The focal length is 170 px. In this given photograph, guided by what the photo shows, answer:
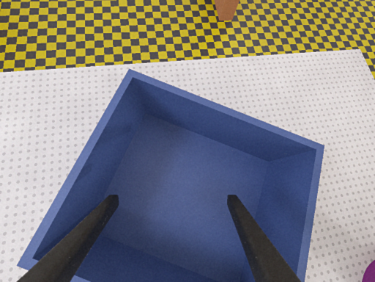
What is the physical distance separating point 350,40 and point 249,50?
28.81 inches

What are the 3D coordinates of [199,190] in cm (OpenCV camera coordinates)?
(1.5, 6.0, 20.6)

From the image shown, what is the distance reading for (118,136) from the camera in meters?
0.170

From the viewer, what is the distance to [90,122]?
21.8cm

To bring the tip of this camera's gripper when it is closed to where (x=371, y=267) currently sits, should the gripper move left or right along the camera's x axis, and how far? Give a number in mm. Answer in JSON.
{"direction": "right", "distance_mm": 227}

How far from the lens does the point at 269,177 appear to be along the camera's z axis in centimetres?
20.8

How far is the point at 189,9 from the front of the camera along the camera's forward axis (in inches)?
42.43

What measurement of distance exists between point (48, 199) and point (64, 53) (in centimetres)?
103.1

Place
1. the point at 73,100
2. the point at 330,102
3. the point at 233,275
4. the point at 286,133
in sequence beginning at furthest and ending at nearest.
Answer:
the point at 330,102 > the point at 73,100 > the point at 233,275 > the point at 286,133

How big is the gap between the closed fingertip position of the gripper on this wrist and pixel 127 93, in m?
0.100

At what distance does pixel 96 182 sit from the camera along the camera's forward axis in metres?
0.163

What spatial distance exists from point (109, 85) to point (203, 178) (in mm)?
177

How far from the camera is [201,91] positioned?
0.245 meters

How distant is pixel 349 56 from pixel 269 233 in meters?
0.327

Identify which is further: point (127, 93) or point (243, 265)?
point (243, 265)

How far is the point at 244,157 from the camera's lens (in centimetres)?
22.3

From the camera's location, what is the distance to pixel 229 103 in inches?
9.62

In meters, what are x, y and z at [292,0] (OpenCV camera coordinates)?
(0.732, -0.977, 1.191)

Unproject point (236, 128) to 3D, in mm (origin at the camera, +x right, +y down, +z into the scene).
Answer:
(49, -12, 170)

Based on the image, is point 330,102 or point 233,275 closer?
point 233,275

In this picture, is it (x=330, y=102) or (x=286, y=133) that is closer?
(x=286, y=133)

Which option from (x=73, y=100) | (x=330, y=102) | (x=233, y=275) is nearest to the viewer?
(x=233, y=275)

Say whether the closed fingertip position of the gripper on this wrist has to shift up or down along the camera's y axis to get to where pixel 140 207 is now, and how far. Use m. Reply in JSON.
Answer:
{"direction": "down", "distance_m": 0.037}

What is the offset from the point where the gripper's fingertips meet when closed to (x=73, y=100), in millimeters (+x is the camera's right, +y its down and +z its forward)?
(-139, -92, 110)

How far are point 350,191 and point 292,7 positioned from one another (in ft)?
4.757

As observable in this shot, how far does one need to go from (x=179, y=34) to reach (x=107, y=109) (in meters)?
1.068

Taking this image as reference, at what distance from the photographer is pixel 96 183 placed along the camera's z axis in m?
0.162
